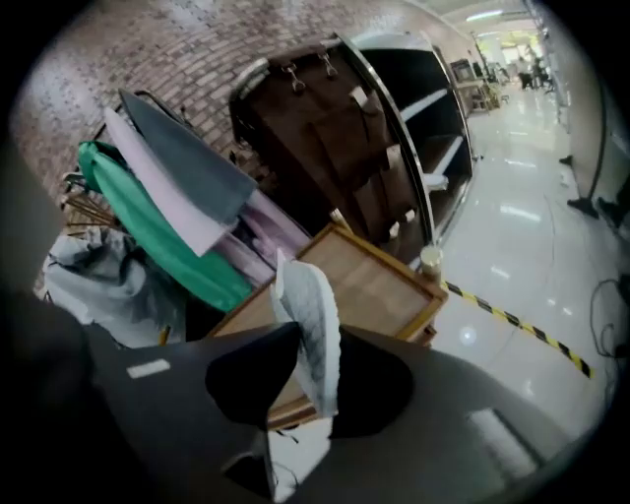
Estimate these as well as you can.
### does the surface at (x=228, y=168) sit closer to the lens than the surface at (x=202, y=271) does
yes

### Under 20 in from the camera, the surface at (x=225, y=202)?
yes

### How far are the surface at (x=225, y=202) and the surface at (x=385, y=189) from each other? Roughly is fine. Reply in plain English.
roughly 16 in

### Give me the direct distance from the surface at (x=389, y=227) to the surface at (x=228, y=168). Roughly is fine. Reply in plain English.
The distance is about 18 in.

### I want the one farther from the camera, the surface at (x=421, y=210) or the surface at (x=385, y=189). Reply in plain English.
I'd go with the surface at (x=421, y=210).

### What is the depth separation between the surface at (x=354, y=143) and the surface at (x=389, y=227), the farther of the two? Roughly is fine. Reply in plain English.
That's about 6 in.

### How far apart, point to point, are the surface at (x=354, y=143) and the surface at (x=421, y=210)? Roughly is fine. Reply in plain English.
Around 16 in.

